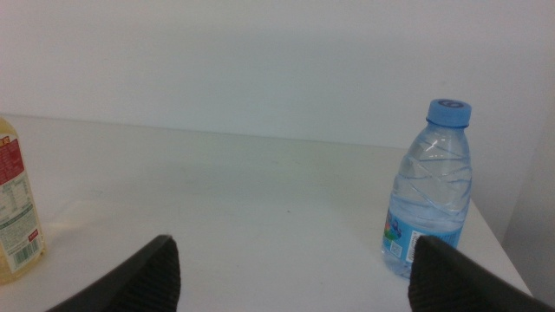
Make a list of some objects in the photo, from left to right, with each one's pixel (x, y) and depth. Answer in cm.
1. beige sauce bottle: [22, 240], 33.6 cm
2. blue plastic water bottle: [430, 193], 31.9 cm

